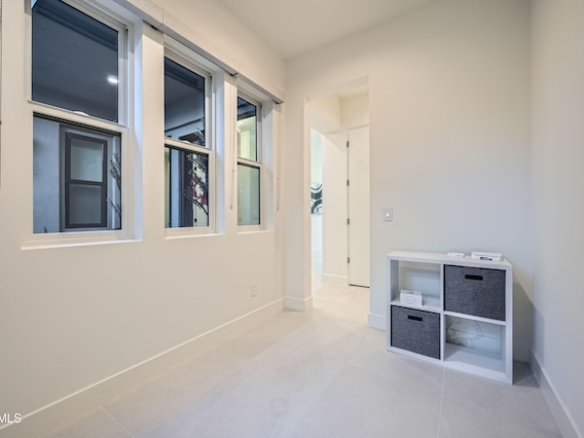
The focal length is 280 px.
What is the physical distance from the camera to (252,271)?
2.84m

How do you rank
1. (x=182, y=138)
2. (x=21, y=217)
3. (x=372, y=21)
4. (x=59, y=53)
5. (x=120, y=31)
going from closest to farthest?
(x=21, y=217), (x=59, y=53), (x=120, y=31), (x=182, y=138), (x=372, y=21)

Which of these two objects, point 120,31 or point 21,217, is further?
point 120,31

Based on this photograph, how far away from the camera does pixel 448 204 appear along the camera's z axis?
2459 mm

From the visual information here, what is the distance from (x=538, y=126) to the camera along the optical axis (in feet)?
6.58

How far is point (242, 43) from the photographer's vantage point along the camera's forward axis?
268 cm

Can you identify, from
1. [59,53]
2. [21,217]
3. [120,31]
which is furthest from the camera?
[120,31]

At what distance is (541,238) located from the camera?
1.92 metres

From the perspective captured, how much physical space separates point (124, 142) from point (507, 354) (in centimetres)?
290

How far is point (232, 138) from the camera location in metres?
2.62

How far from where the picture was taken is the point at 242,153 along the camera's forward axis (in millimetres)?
2948

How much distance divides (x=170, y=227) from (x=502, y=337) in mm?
2678

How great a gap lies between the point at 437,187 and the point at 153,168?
2.31 meters

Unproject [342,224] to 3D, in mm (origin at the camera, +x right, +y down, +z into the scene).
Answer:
(814, 92, 4606)

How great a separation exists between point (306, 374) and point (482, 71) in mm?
2706

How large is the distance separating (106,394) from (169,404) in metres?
0.39

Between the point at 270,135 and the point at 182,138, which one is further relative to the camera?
the point at 270,135

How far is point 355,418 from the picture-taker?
4.96 feet

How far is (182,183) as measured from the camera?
2.29 m

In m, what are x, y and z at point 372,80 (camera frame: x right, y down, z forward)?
(0.79, -1.37, 2.81)

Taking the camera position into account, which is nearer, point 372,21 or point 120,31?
point 120,31

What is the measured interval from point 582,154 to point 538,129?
0.79m

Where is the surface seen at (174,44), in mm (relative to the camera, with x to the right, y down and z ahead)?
(-908, -1337, 2096)
